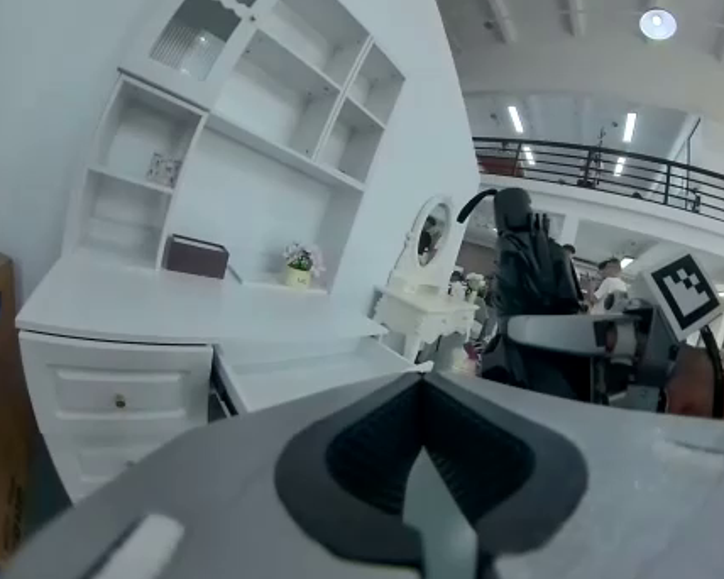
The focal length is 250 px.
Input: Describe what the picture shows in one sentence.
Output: A wide-angle view over a gripper shows a white desk with shelves above it and an open drawer, with a white vanity table, robotic equipment and a railed upper level in the background.
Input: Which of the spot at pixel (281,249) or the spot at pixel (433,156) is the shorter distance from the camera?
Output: the spot at pixel (281,249)
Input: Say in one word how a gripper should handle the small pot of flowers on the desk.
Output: Gently
